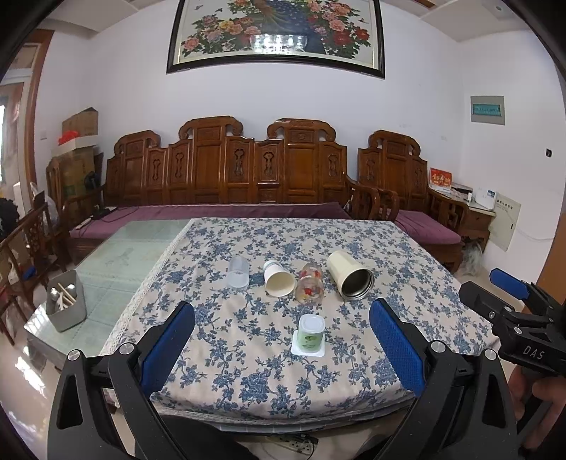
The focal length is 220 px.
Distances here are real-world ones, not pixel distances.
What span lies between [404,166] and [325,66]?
1.056 metres

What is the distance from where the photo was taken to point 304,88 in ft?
4.521

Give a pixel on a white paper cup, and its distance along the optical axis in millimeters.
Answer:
(278, 279), 498 millimeters

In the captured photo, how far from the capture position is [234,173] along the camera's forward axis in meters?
1.538

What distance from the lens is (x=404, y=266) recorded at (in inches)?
25.33

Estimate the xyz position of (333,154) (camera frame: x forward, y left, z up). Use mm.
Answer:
(1535, -386, 651)

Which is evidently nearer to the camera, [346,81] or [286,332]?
[286,332]

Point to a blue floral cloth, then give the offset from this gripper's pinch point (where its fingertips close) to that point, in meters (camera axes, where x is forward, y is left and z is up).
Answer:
(248, 372), offset (0.191, 0.059, -0.191)

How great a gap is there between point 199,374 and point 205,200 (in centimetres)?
143.9

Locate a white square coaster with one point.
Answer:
[307, 350]

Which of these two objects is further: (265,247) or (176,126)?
(176,126)

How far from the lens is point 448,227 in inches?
51.55

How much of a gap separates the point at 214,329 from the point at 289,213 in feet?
3.492

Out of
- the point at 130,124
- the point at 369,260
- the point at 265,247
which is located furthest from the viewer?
the point at 130,124

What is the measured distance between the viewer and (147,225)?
87.6cm

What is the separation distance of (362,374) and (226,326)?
283mm

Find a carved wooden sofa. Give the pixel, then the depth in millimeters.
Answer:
(226,177), 1541 millimeters

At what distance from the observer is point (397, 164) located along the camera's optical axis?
1549 mm

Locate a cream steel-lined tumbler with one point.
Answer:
(349, 275)

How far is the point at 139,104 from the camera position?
4.298 feet

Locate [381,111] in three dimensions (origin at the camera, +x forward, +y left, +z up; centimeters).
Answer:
(143.4, -82.1, 106.6)

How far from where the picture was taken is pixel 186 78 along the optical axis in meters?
1.273

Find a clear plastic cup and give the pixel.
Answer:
[238,271]
